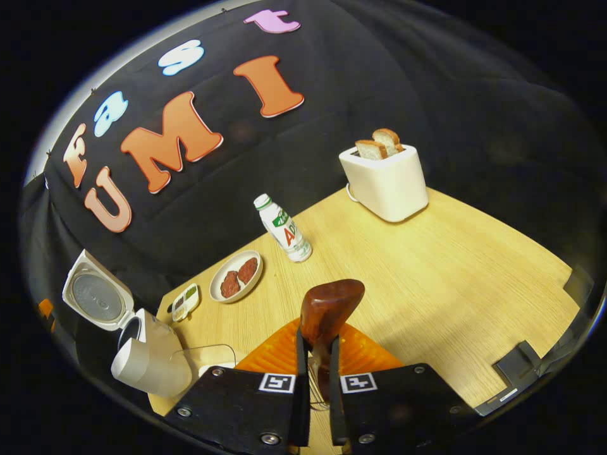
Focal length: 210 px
The surface at column 417, row 108 is how far from the camera?
around 61.0 cm

Can you tell how far the surface at column 183, row 147 is from the camera?
around 58.1 cm

The surface at column 417, row 108 is how far from the surface at column 183, row 147?
around 92.8 cm

How far from the surface at column 422, row 283 is the surface at column 241, row 158?
around 66.9 cm

